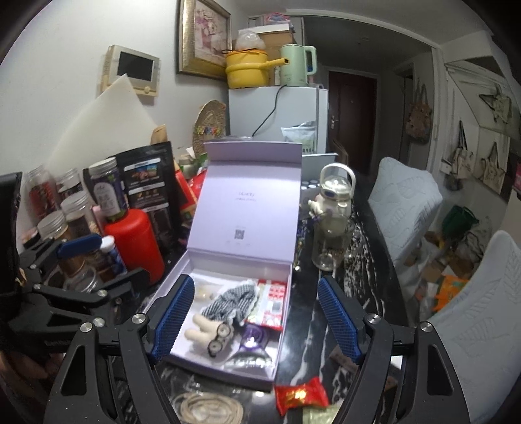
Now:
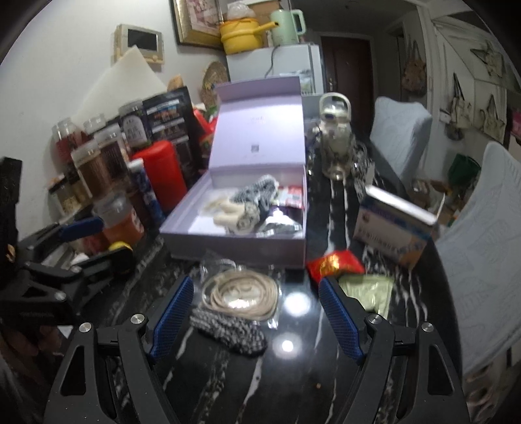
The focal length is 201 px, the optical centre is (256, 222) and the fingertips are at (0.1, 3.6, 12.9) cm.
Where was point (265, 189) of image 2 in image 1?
[243, 299]
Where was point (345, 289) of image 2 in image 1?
[308, 417]
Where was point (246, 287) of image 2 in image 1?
[214, 407]
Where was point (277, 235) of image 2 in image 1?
[247, 370]
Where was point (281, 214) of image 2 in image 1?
[255, 341]
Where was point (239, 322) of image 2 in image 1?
out of view
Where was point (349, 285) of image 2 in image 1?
[312, 413]
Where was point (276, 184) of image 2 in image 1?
[257, 288]
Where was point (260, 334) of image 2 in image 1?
out of view
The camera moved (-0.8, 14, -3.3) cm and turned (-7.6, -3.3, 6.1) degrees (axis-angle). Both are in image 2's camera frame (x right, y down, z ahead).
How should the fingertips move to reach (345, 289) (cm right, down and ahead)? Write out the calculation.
Same point in image 1: (308, 417)
Lens distortion: too large to triangulate
Depth by eye ≈ 22.6 cm
Right of the camera ≈ 11.3 cm
Down from the camera ≈ 8.5 cm
From the fingertips = (right, down, depth) - fingertips = (11.3, 8.5, 22.6) - (0.1, 3.6, 12.9) = (11.2, 4.9, 9.7) cm
Between the fingers? no
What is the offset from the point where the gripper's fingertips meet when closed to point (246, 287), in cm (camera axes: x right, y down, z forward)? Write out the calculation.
Same point in image 1: (214, 407)
Lens distortion: too large to triangulate
Depth by eye ≈ 24.0 cm
Right of the camera ≈ -1.2 cm
Down from the camera ≈ 8.1 cm
From the fingertips = (right, down, depth) - fingertips = (-1.2, 8.1, 24.0) - (0.1, 3.6, 12.9) = (-1.3, 4.5, 11.1) cm
Between the fingers? no
